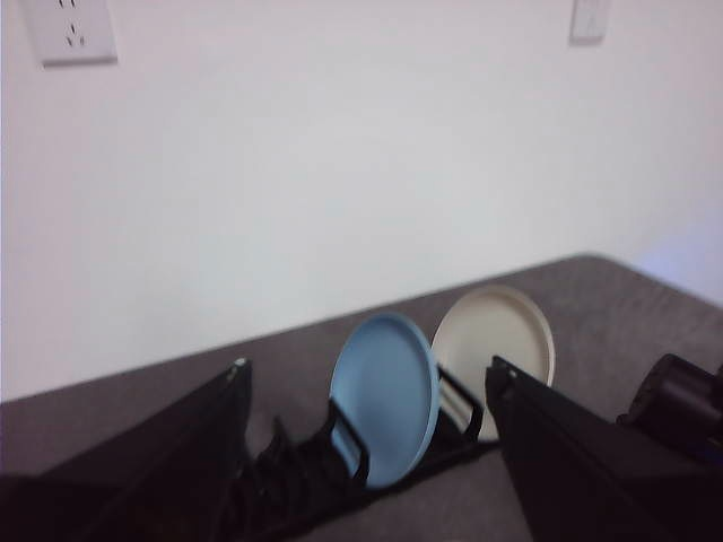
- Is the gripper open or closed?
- The gripper is open.
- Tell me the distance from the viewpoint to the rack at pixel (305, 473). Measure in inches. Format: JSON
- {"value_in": 24.5}
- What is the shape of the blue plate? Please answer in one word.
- Round
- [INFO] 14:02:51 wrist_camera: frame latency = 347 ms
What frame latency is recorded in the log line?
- The recorded frame latency is 347 ms.
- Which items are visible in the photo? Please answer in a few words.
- Two plates, black rack, gripper fingers, wall outlet
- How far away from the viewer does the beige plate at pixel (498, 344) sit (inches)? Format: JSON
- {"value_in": 27.1}
